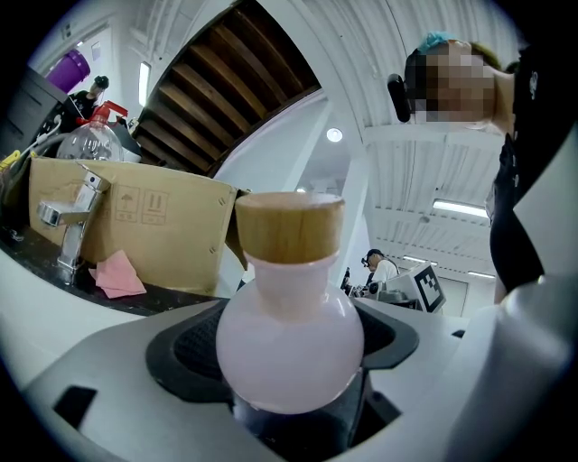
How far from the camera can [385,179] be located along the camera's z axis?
2032 mm

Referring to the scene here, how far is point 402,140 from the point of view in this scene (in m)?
1.160

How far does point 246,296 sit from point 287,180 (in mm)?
833

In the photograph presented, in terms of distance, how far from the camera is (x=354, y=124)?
120.9 cm

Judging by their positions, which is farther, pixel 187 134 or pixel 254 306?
pixel 187 134

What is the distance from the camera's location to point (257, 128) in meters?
1.439

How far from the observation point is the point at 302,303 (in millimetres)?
63

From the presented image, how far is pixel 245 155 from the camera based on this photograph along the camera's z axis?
1578 millimetres

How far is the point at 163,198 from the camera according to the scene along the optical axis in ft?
0.705

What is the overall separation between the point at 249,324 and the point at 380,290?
0.194 m

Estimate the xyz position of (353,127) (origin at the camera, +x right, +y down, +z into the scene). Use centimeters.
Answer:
(74.5, -122.2, 126.0)

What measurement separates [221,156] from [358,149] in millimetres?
1875

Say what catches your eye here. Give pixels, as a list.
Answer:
- bottle (289,338)

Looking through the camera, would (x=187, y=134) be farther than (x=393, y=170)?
No

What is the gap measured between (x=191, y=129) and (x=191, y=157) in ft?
1.372

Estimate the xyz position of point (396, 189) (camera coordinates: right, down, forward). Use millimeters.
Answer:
(2007, -813, 2120)

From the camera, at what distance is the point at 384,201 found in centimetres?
258.8

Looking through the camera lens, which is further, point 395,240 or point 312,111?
point 395,240
